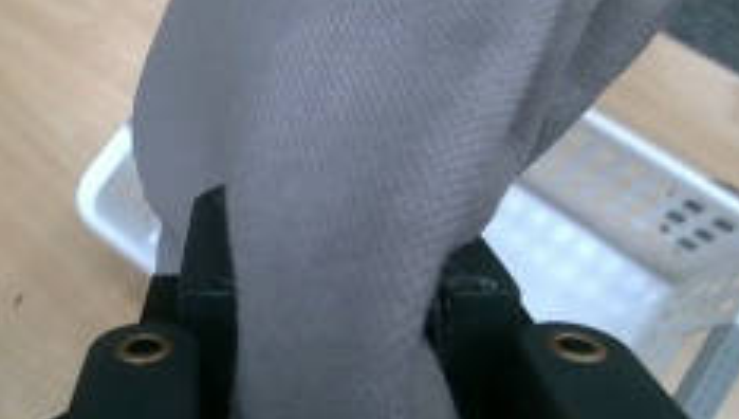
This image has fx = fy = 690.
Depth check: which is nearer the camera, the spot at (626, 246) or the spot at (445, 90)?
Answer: spot at (445, 90)
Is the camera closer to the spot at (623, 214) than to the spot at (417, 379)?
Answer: no
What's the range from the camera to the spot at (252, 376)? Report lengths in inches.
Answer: 3.0
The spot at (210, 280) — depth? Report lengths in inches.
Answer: 3.2
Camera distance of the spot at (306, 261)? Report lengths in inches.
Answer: 3.0
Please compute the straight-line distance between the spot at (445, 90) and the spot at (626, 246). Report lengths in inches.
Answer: 12.8
